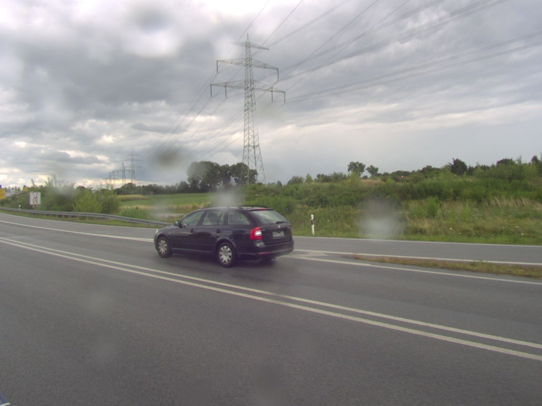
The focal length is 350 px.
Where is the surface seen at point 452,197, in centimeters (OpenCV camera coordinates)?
(2180, -71, 4367)

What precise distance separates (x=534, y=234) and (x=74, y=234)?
2285 centimetres

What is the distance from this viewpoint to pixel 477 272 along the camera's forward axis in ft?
26.1

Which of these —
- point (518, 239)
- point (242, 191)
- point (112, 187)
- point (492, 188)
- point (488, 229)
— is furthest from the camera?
point (242, 191)

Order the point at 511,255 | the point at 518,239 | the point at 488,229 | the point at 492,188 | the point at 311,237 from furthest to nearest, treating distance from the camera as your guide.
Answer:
1. the point at 492,188
2. the point at 488,229
3. the point at 518,239
4. the point at 511,255
5. the point at 311,237

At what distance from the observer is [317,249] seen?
6.96m

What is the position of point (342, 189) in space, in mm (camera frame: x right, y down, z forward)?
(10013, -1938, 50301)

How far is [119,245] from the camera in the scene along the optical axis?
1357cm

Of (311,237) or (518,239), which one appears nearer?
(311,237)

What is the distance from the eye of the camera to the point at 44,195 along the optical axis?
47.2 meters

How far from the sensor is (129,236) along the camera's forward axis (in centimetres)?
1779

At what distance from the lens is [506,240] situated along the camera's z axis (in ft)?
47.4

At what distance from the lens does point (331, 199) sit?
44.9 metres

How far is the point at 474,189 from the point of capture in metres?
40.8

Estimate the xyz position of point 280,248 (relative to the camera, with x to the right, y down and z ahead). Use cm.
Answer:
(21, 96, 767)

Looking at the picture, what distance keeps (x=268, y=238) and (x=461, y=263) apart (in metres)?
4.91

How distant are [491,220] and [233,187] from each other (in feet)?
175

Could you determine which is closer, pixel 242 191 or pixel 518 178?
pixel 518 178

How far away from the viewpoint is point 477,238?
15853 millimetres

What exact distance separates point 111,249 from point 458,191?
4358 cm

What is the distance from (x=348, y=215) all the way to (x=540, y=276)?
58.1 ft

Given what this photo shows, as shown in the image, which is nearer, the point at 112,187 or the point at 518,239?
the point at 518,239

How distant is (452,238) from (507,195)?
3171 cm
